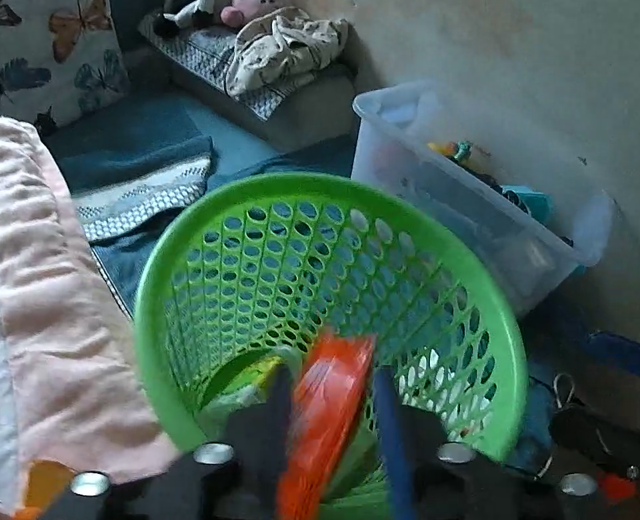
Nearer to camera: point <379, 267>, or point <270, 11>? Tell me briefly.
Point <379, 267> sits closer.

How far away does point <623, 231> sit from the point where this was shot, in millimetres? Tell me briefly.
Maybe 645 mm.

Work out how far point <367, 227> is from point <379, 267>. In millimetres, please. Tell me briefly.
The distance is about 42 mm.

